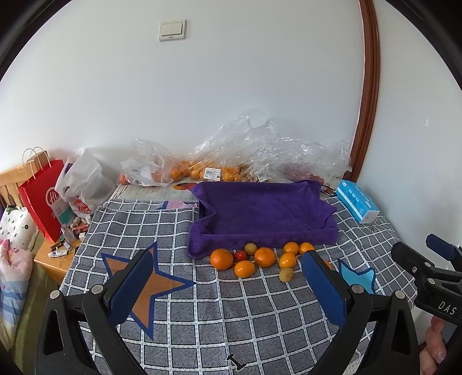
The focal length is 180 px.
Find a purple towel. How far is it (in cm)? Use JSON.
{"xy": [270, 215], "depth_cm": 43.7}
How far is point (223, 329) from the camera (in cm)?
20.9
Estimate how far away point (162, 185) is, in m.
0.51
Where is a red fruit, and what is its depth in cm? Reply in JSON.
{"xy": [239, 255], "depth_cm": 31.9}
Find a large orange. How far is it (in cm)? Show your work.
Location: (222, 259)
Edge pixels: (210, 259), (233, 259)
Size in pixels = 233 - 210 = 23 px
True size ≈ 4.1 cm
Depth = focal length * true size / size in pixels = 180 * 4.1 / 23 = 32.1 cm
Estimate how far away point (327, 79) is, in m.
0.48
